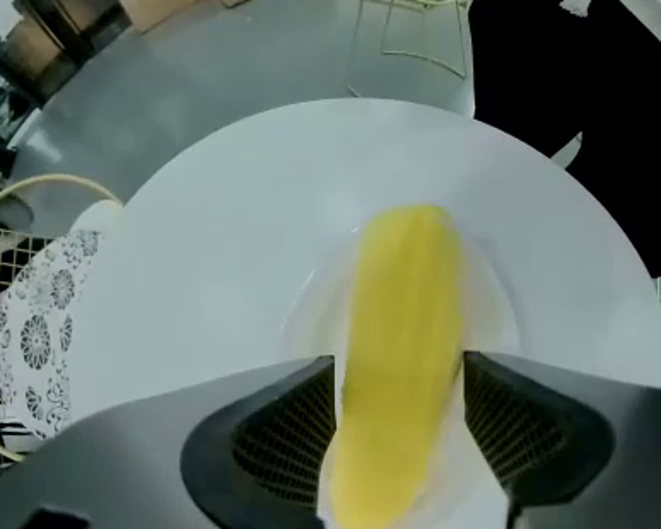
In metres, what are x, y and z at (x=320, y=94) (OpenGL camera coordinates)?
(-0.087, 0.820, -1.119)

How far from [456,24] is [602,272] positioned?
70.59 inches

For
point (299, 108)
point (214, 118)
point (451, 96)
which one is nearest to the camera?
point (299, 108)

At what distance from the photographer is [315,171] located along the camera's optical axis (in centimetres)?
17.2

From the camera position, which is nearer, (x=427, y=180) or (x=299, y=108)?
(x=427, y=180)

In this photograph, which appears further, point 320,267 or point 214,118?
point 214,118

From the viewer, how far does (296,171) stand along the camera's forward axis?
0.575 ft

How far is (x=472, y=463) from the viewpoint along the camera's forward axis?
0.123 m

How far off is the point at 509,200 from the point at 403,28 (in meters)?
1.664

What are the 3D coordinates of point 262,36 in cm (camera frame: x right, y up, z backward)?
(-53.5, 142.7, -132.8)

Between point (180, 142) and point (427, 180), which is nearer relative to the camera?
point (427, 180)

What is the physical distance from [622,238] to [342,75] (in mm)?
1388

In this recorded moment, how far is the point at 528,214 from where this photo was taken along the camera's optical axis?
0.129 metres

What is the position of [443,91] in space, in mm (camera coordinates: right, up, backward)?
(499, 829, -972)

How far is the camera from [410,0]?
1.644ft

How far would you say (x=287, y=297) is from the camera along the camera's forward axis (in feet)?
0.538

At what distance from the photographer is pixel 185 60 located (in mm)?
1462

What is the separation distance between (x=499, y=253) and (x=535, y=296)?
35 millimetres

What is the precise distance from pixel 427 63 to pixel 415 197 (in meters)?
1.372

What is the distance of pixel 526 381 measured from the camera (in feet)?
0.186

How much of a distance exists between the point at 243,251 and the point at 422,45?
1.557 m

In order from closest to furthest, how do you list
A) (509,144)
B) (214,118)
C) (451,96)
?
(509,144)
(451,96)
(214,118)

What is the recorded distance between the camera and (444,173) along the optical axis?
0.148 meters
